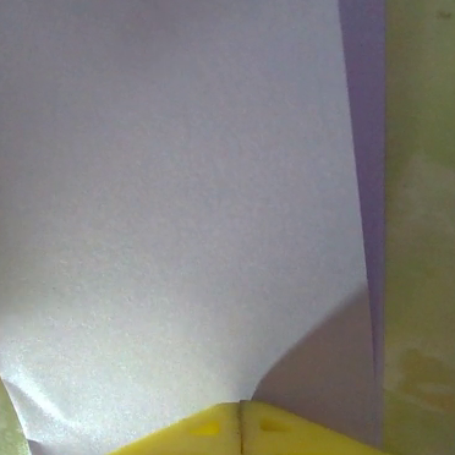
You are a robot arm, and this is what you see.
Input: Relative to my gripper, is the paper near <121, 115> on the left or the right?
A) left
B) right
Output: A)
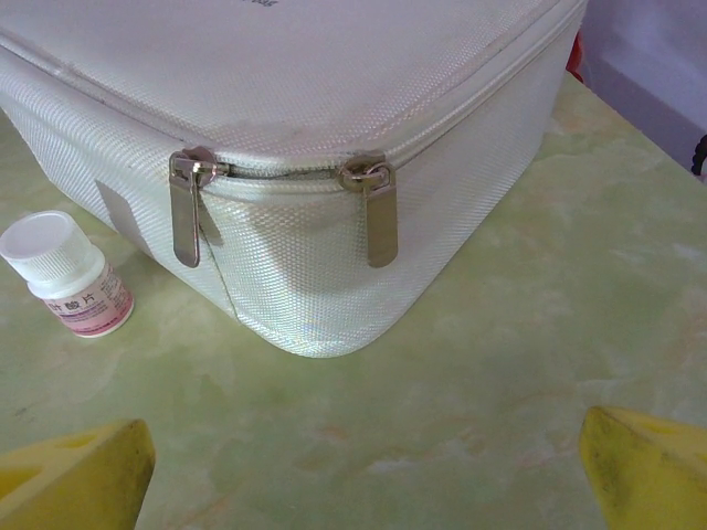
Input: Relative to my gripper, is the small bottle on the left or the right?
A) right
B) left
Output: B)
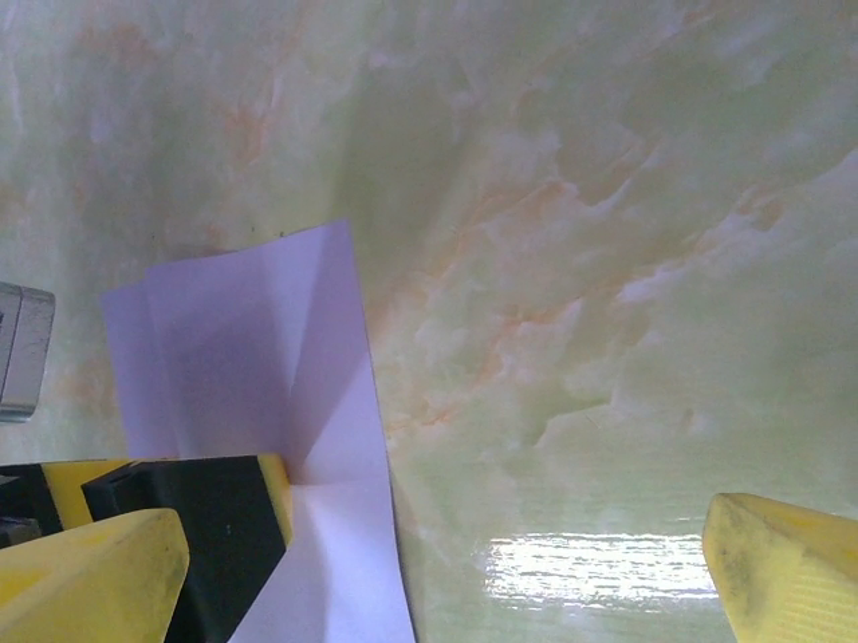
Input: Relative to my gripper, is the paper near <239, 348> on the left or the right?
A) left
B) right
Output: A)
